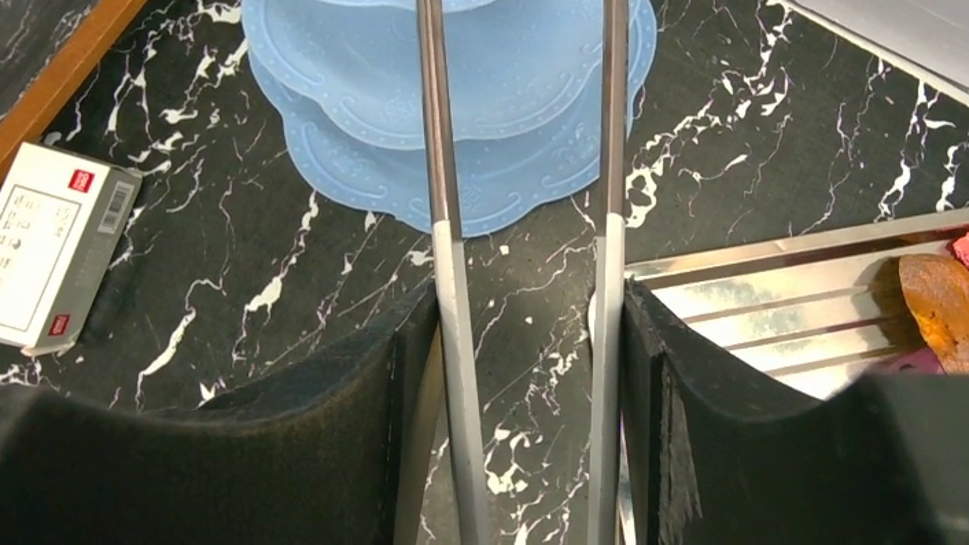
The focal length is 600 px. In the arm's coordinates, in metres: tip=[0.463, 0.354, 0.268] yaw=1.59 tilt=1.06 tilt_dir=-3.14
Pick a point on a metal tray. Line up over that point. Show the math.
Metal tray: at (794, 301)
Spot straight below the gripper: (533, 318)
Gap right in the image ~ 0.176 m
Gap up in the image ~ 0.010 m
Image right, in the arm's axes = (cos(yaw), sin(yaw)) = (cos(1.59), sin(1.59)) = (-0.019, 1.000)
Image up, in the arm's axes = (-sin(yaw), cos(yaw)) = (-1.000, -0.019)
Move = gap right * image right + gap up * image up = 0.176 * (-0.019, 1.000) + 0.010 * (-1.000, -0.019) = (-0.013, 0.176) m
Goal = tip + move = (0.463, 0.354) + (-0.013, 0.176) = (0.450, 0.530) m
Distance to move = sqrt((-0.013)**2 + 0.176**2) = 0.176 m
Lined up already (within 0.02 m)? 0.176 >= 0.02, so no
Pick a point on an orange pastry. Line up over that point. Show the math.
Orange pastry: at (939, 284)
Spot straight below the gripper: (533, 318)
Gap right in the image ~ 0.255 m
Gap up in the image ~ 0.018 m
Image right, in the arm's axes = (cos(yaw), sin(yaw)) = (cos(1.59), sin(1.59)) = (-0.019, 1.000)
Image up, in the arm's axes = (-sin(yaw), cos(yaw)) = (-1.000, -0.019)
Move = gap right * image right + gap up * image up = 0.255 * (-0.019, 1.000) + 0.018 * (-1.000, -0.019) = (-0.023, 0.255) m
Goal = tip + move = (0.463, 0.354) + (-0.023, 0.255) = (0.440, 0.609) m
Distance to move = sqrt((-0.023)**2 + 0.255**2) = 0.256 m
Lined up already (within 0.02 m)? 0.256 >= 0.02, so no
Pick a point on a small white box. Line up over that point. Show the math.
Small white box: at (54, 228)
Spot straight below the gripper: (533, 318)
Gap right in the image ~ -0.280 m
Gap up in the image ~ 0.052 m
Image right, in the arm's axes = (cos(yaw), sin(yaw)) = (cos(1.59), sin(1.59)) = (-0.019, 1.000)
Image up, in the arm's axes = (-sin(yaw), cos(yaw)) = (-1.000, -0.019)
Move = gap right * image right + gap up * image up = -0.280 * (-0.019, 1.000) + 0.052 * (-1.000, -0.019) = (-0.047, -0.281) m
Goal = tip + move = (0.463, 0.354) + (-0.047, -0.281) = (0.416, 0.073) m
Distance to move = sqrt((-0.047)**2 + (-0.281)**2) = 0.285 m
Lined up already (within 0.02 m)? 0.285 >= 0.02, so no
